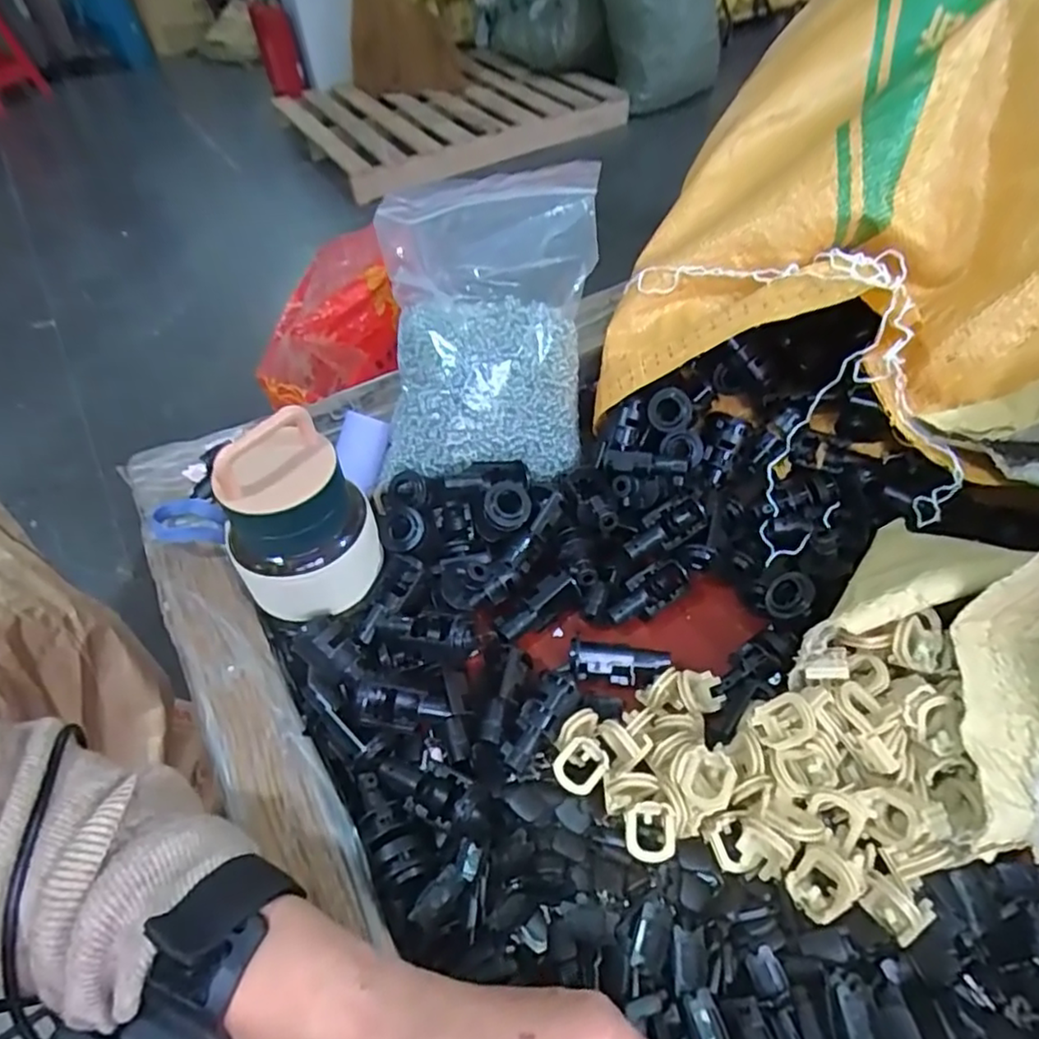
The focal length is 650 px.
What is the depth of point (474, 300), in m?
0.382
